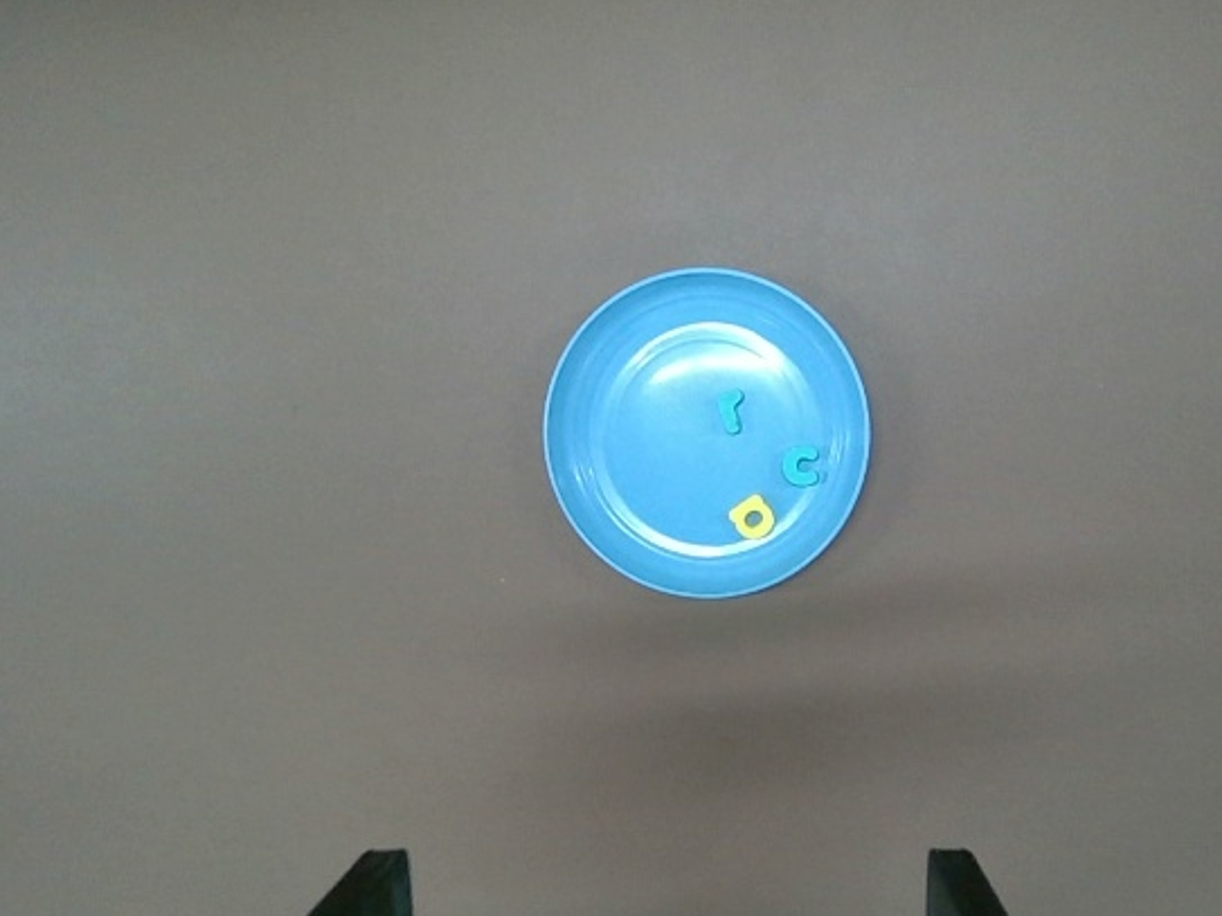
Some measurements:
the blue plate at (707, 417) est. width (cm): 19.7
viewer distance to the blue plate at (707, 417) (cm): 54.3
